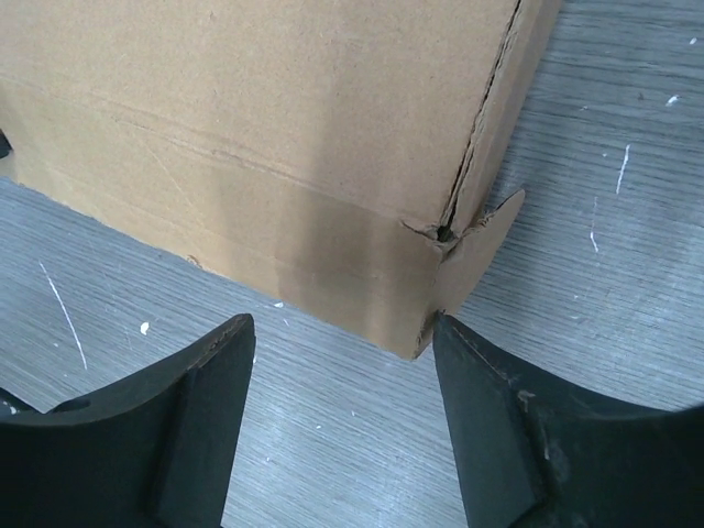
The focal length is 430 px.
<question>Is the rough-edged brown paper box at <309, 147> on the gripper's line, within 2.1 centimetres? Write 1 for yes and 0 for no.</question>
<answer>0</answer>
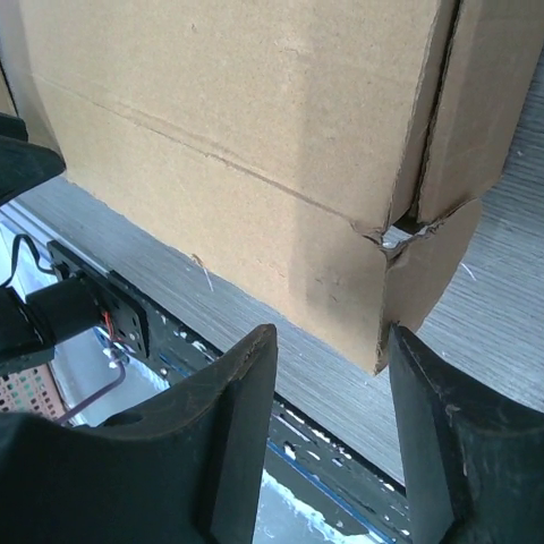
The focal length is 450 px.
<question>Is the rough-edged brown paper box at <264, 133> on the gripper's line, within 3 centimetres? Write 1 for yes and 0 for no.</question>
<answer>0</answer>
